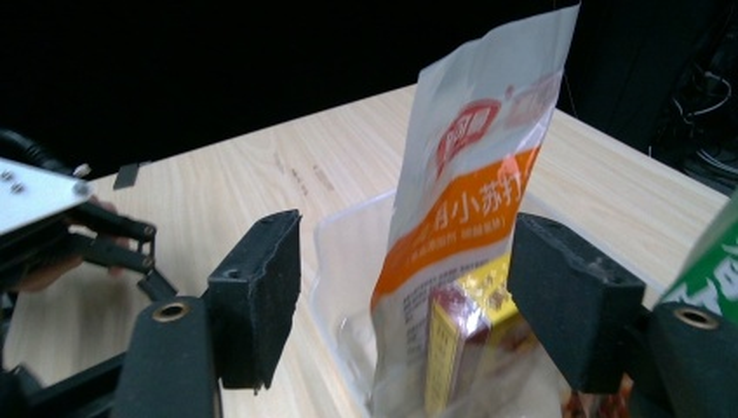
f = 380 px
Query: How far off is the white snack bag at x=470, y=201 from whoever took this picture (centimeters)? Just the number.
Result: 17.0
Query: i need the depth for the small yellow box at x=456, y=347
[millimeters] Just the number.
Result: 140
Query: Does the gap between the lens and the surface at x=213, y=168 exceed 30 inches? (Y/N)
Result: N
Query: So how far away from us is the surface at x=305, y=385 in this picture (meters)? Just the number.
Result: 0.249
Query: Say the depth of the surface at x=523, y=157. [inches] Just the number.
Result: 6.9
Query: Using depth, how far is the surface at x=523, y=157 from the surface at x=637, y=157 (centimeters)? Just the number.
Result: 31.7
